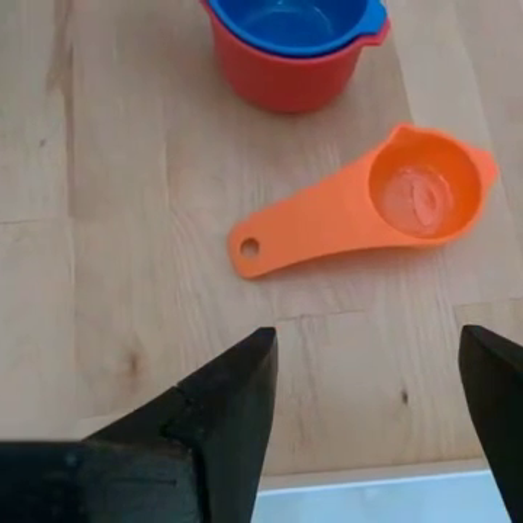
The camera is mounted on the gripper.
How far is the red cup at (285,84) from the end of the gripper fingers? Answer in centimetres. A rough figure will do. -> About 17 cm straight-line.
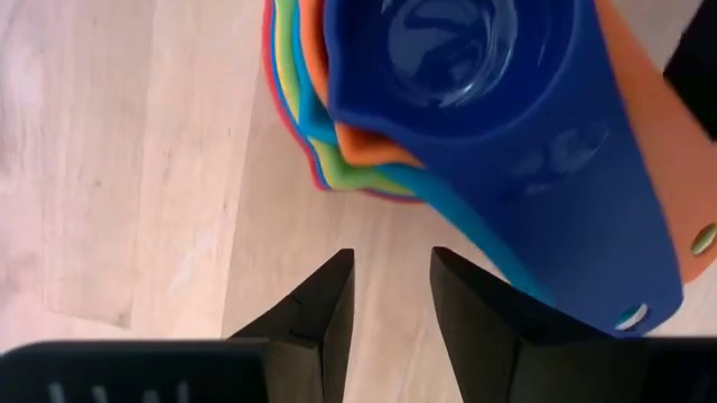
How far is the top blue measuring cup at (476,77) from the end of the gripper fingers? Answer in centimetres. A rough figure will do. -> About 6 cm straight-line.
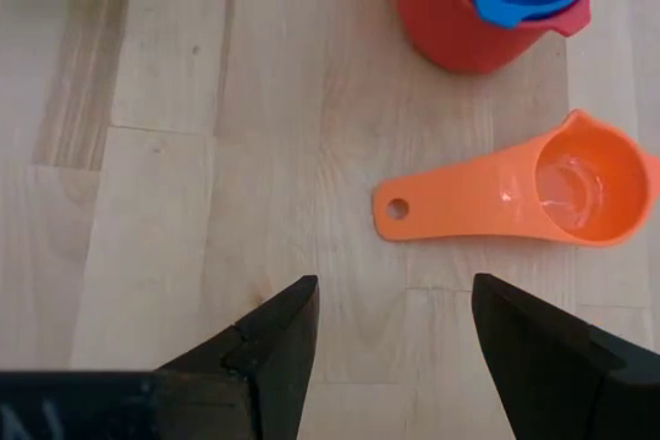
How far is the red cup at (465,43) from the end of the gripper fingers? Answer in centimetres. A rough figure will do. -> About 13 cm straight-line.
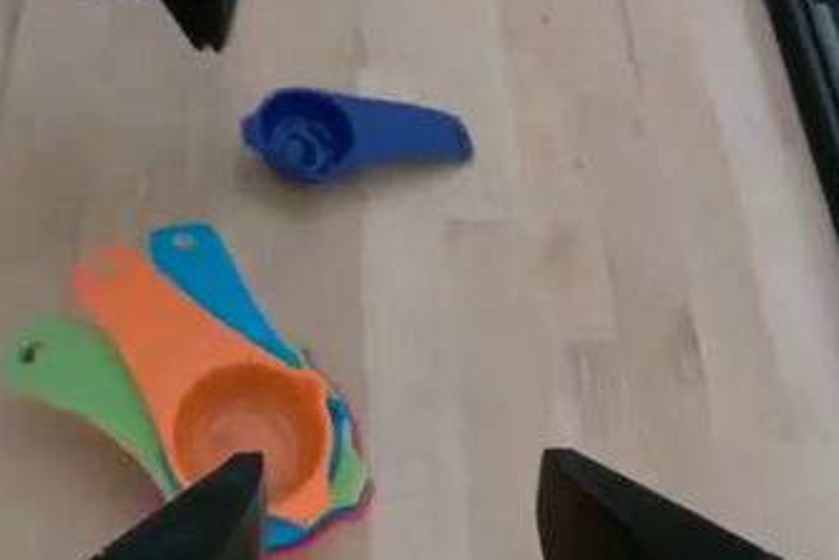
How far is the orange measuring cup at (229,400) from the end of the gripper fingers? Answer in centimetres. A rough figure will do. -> About 20 cm straight-line.
